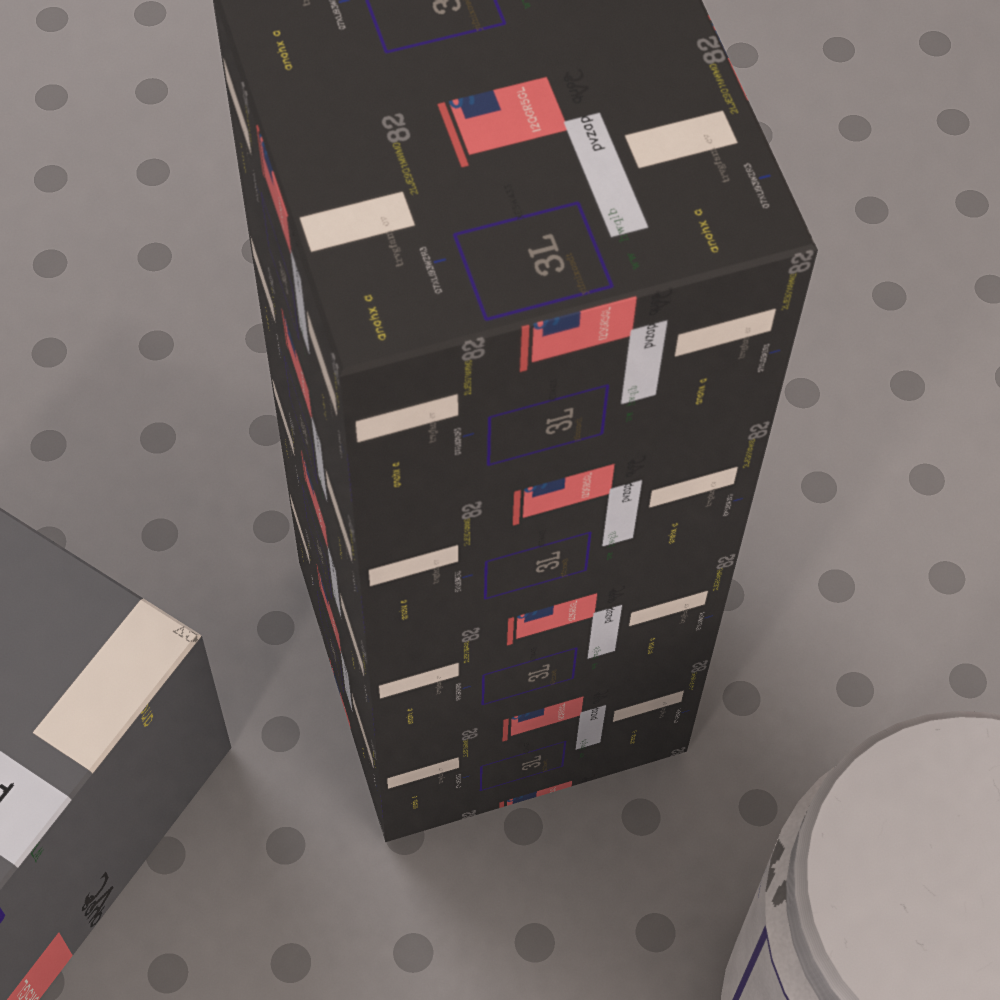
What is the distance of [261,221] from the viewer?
0.362 meters

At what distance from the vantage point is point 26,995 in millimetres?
462

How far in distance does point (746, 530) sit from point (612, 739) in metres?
0.077

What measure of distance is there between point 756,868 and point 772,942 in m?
0.094

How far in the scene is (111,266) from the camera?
0.560 meters

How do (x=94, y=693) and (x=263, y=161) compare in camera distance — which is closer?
(x=263, y=161)

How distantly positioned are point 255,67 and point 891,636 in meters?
0.248

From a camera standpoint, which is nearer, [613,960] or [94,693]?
[94,693]

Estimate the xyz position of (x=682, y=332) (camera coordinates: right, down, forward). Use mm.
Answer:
(28, -25, 325)

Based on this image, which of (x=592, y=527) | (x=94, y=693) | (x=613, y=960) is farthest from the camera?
(x=613, y=960)

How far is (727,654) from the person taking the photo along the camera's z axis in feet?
1.680

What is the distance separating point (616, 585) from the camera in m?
0.401

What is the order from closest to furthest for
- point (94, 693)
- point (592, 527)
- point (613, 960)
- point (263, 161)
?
point (263, 161) → point (592, 527) → point (94, 693) → point (613, 960)

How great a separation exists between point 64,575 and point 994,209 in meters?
0.272

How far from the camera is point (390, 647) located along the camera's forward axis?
0.393 m

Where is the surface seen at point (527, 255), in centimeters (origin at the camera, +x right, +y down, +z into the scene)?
(0.4, -3.6, 31.4)

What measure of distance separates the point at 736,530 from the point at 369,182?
113mm

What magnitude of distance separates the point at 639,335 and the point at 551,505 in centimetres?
5.0

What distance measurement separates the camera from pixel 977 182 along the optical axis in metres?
0.577

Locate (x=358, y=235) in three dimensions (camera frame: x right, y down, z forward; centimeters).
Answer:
(-2.1, -3.9, 31.5)

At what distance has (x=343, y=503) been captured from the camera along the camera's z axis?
355 mm

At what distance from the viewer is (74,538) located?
20.61 inches

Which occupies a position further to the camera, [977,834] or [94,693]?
[94,693]
